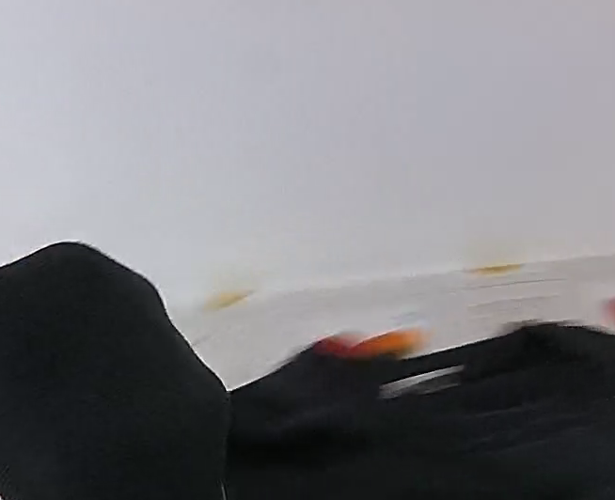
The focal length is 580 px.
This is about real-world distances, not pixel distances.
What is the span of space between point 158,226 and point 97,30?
18.4 centimetres

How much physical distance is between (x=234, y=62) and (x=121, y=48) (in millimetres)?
95

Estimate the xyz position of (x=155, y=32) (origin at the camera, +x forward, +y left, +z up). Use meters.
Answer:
(0.445, 0.115, 0.182)

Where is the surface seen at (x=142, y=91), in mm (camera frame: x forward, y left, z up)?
(463, 132, 136)

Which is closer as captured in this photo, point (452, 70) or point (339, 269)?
point (452, 70)

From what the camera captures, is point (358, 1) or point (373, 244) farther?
point (373, 244)

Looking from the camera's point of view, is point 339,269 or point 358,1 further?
point 339,269

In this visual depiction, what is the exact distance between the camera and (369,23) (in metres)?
0.436

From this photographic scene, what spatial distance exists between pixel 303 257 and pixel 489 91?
21.8cm

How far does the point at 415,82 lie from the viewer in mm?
451

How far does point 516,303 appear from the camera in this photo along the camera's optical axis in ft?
1.504

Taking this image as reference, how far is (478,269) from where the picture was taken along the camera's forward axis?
0.510 metres

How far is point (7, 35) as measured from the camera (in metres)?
0.444

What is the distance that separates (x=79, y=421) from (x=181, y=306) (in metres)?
0.473

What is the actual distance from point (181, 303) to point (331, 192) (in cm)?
17.7

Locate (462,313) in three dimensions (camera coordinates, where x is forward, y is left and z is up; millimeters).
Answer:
(458, -127, -47)

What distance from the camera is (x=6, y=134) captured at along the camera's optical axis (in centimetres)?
47.9

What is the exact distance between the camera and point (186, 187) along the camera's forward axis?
0.494 meters

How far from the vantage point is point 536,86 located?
1.460 feet

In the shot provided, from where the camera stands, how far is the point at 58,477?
0.069m

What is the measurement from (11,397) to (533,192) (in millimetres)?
479
